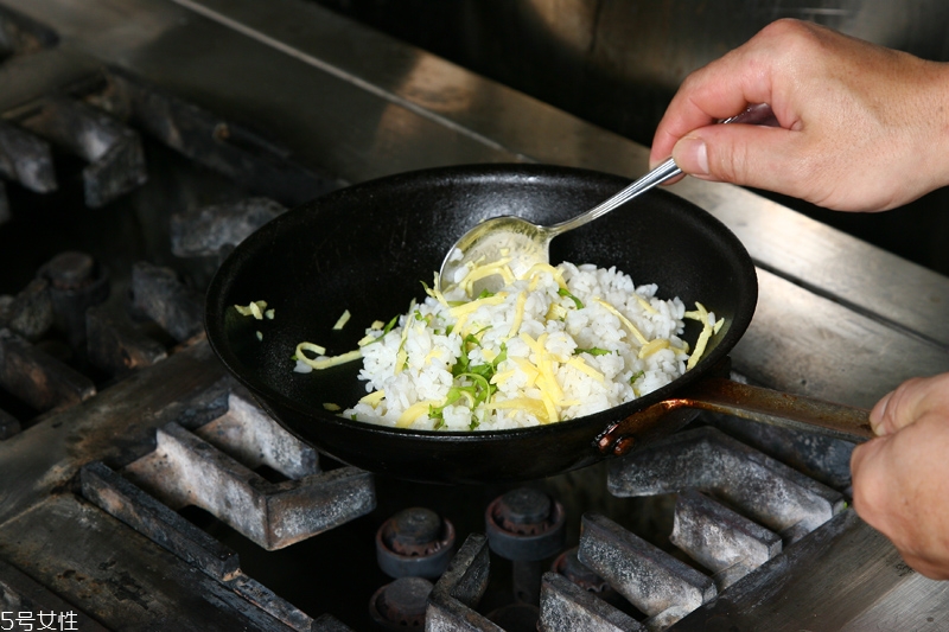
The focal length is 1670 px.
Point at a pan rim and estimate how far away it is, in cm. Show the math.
Pixel: (498, 433)
Endpoints: (204, 319), (755, 305)
Size in pixels = √((755 - 204)² + (319 - 305)²) = 551 px
True size ≈ 25.2 cm
Distance from the camera = focal length · true size / size in pixels = 1670 · 25.2 / 551 = 76.4 cm
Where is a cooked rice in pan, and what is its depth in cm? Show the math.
Pixel: (524, 352)
Endpoints: (300, 370), (720, 324)
Size in pixels = √((720 - 300)² + (370 - 324)²) = 423 px
True size ≈ 20.7 cm
Distance from the camera = focal length · true size / size in pixels = 1670 · 20.7 / 423 = 81.7 cm
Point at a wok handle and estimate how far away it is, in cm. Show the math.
Pixel: (744, 408)
Endpoints: (597, 439), (867, 410)
Size in pixels = √((867 - 597)² + (439 - 410)²) = 272 px
True size ≈ 12.0 cm
Distance from the camera = focal length · true size / size in pixels = 1670 · 12.0 / 272 = 73.7 cm
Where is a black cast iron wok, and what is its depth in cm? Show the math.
Pixel: (411, 246)
Endpoints: (211, 302), (861, 412)
Size in pixels = √((861 - 211)² + (412 - 302)²) = 659 px
True size ≈ 34.1 cm
Distance from the camera = focal length · true size / size in pixels = 1670 · 34.1 / 659 = 86.4 cm
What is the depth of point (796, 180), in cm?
80.7
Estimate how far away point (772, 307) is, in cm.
92.9
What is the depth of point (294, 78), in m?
1.154
